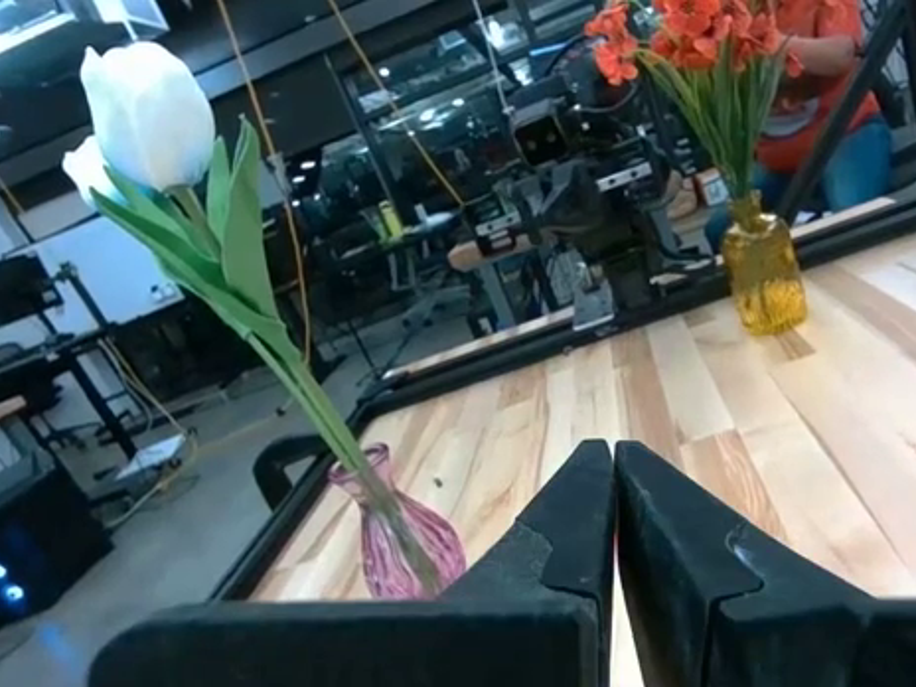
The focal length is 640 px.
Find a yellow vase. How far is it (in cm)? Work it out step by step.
Location: (757, 249)
Edge pixels: (744, 196), (778, 332)
Size in pixels = √((778 − 744)² + (332 − 196)²) = 140 px
Real size ≈ 12.9 cm
Depth = focal length × real size ÷ size in pixels = 640 × 12.9 ÷ 140 = 59.0 cm
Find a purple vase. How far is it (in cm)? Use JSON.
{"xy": [393, 583], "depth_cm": 37.8}
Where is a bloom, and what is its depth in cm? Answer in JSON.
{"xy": [147, 99], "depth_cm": 20.6}
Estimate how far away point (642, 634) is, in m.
0.085
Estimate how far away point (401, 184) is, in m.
4.668
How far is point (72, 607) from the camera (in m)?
2.760
